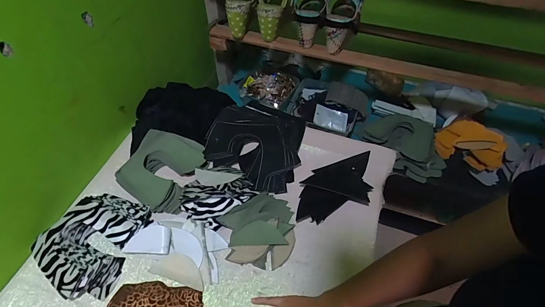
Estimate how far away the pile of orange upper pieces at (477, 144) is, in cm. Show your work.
Opposite edges: (435, 134), (504, 157)
Real size ≈ 20.6 cm
Size in pixels = √((504 − 435)² + (157 − 134)²) = 73 px
Focal length ≈ 300 px
Distance from the camera = focal length × real size / size in pixels = 300 × 20.6 / 73 = 84.7 cm
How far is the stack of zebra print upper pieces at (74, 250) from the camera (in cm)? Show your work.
Opposite edges: (124, 198), (64, 299)
Real size ≈ 21.4 cm
Size in pixels = √((124 − 64)² + (299 − 198)²) = 117 px
Distance from the camera = focal length × real size / size in pixels = 300 × 21.4 / 117 = 54.9 cm
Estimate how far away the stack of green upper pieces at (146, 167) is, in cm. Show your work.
Opposite edges: (187, 138), (151, 210)
Real size ≈ 17.3 cm
Size in pixels = √((187 − 151)² + (210 − 138)²) = 80 px
Distance from the camera = focal length × real size / size in pixels = 300 × 17.3 / 80 = 64.9 cm
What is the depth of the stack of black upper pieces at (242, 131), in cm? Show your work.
Opposite edges: (209, 130), (301, 163)
Real size ≈ 22.9 cm
Size in pixels = √((301 − 209)² + (163 − 130)²) = 98 px
Distance from the camera = focal length × real size / size in pixels = 300 × 22.9 / 98 = 70.1 cm
